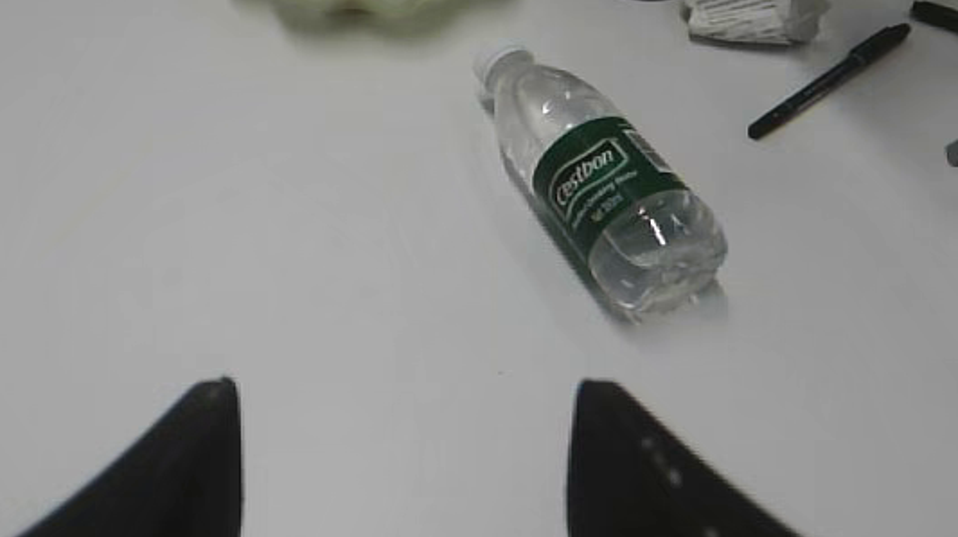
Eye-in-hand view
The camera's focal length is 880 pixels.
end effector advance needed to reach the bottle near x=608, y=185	28.1cm
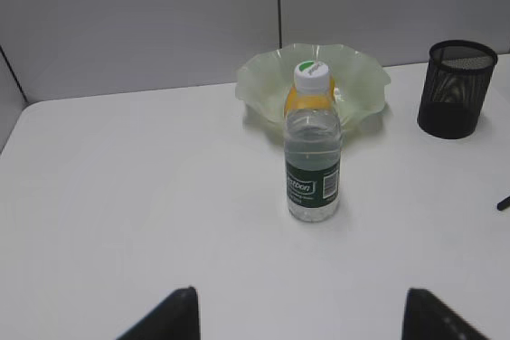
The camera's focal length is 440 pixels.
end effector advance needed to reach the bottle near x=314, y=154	31.6cm
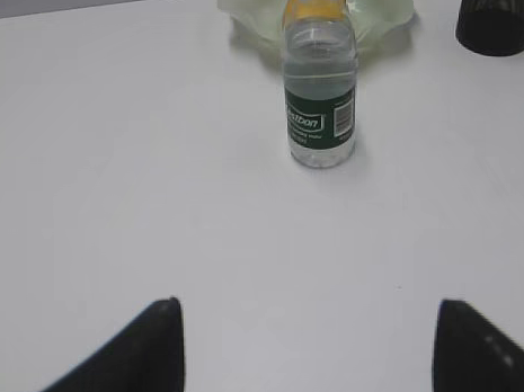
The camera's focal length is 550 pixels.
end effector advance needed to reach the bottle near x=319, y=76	31.1cm
